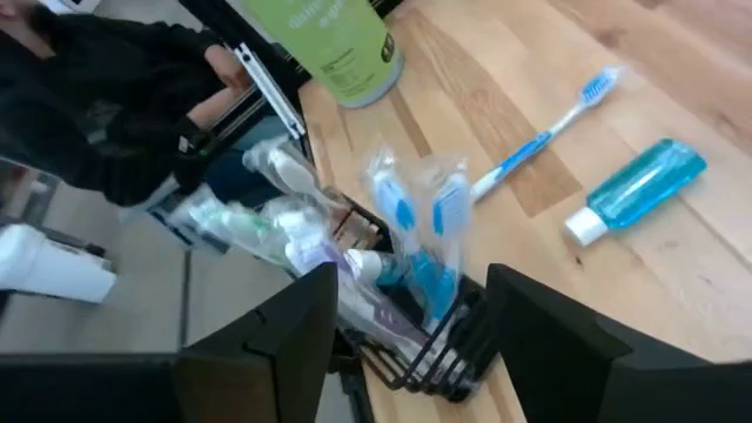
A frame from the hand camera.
After mirroring the image left-to-right, is the bottle at (666, 166) on the right or left side?
[A] right
[B] left
-> B
Quick one, camera's view: which side of the white cap at (585, 225) is farther from the gripper, left or right?
[A] left
[B] right
-> B
To push the bottle at (666, 166) away from the gripper, which side of it should your hand go on, right or left, as seen from the camera?
[A] right
[B] left
-> B
